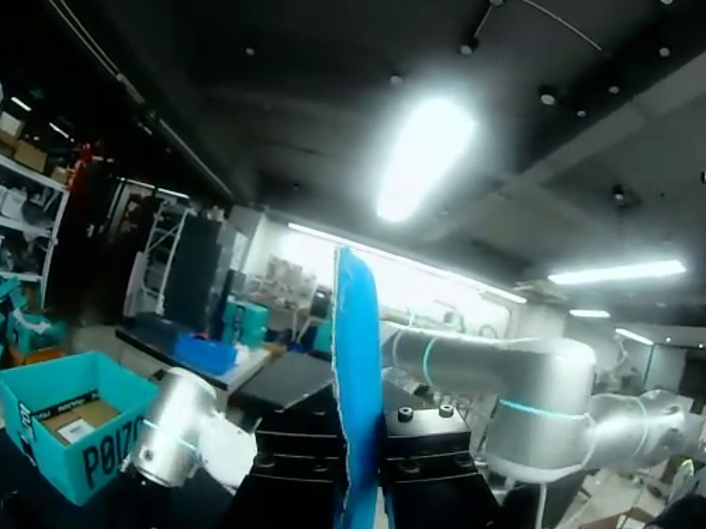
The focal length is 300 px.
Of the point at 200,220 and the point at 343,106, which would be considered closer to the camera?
the point at 200,220

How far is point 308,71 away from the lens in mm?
2477

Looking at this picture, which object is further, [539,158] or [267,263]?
[267,263]

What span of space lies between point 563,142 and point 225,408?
9.842 feet

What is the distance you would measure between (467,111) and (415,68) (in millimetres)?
658

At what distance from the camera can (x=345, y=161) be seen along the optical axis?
13.025 feet

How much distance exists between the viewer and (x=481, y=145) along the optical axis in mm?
2744

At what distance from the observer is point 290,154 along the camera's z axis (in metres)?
4.226

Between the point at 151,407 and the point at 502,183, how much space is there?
12.071 feet

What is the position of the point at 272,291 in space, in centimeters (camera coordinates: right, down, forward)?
(-161.2, 54.0, 576.6)

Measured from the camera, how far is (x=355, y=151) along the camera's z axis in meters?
3.649

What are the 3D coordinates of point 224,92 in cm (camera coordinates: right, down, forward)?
(-159.2, -212.6, 296.6)

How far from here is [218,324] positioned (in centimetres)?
193.2

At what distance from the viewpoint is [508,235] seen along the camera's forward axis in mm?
4483

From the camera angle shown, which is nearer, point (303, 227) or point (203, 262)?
point (203, 262)

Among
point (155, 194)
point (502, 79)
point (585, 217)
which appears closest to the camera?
point (502, 79)

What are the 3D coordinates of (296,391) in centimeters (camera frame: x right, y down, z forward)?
(-30.5, 67.1, 145.3)

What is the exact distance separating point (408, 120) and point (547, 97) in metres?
1.447

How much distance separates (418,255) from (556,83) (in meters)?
4.337

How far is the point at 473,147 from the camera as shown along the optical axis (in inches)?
110.94

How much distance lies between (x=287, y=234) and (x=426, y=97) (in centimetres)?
419.9

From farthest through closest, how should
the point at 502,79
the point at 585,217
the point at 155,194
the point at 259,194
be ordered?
the point at 259,194 > the point at 155,194 > the point at 585,217 > the point at 502,79

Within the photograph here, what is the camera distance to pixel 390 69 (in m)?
2.236
